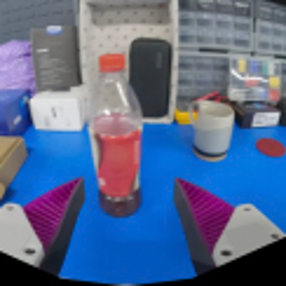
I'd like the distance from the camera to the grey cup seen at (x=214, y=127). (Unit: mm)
380 mm

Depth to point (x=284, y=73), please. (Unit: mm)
569 mm

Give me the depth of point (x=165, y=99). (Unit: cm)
54.5 cm

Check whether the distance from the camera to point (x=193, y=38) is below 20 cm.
No

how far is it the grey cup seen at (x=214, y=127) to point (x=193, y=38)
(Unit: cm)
31.0 cm

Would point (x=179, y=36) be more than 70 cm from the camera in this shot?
No

